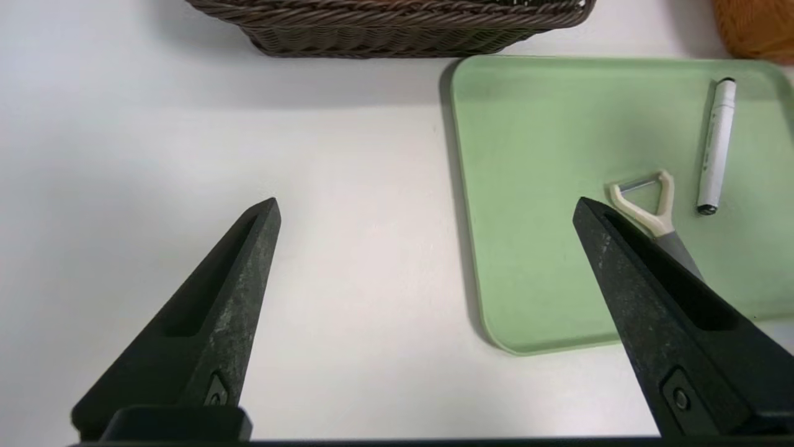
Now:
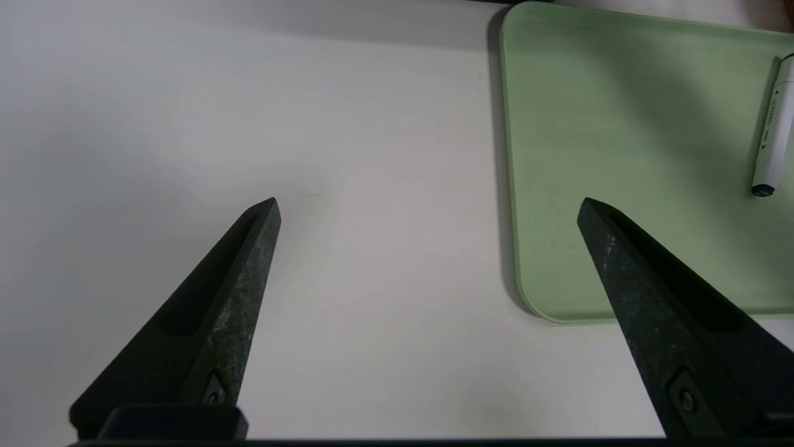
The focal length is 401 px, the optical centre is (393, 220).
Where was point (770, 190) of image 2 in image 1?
[713, 209]
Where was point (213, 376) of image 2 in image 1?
on the gripper
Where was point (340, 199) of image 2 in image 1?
[312, 253]
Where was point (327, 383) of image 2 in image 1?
[308, 423]
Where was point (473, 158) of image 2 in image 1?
[432, 204]
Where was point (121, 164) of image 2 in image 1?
[114, 239]
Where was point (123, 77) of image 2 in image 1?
[112, 161]
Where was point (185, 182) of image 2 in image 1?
[171, 250]
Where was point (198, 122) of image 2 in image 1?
[180, 195]
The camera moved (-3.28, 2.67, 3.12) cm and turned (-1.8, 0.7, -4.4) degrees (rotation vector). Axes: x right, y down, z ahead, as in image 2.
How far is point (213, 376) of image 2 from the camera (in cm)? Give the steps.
In image 1: it moves with the camera, so can't triangulate
Depth ≈ 7.5 cm
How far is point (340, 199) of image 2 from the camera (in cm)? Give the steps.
In image 1: (312, 253)
Lens distortion: small
Without the rotation = (312, 253) rotated by (1.8, -0.7, 4.4) degrees = (305, 234)
Disparity in x = 305 − 340 = -35 px
Pixels from centre = 305 − 393 = -88 px
Depth = (focal length × move right − pixels from centre × move ahead) ÷ disparity = (401 × (-3.28) − (-88) × 3.12) ÷ (-35) = (-1315.28 − (-274.56)) ÷ (-35) = -1040.72 ÷ (-35) = 29.7 cm
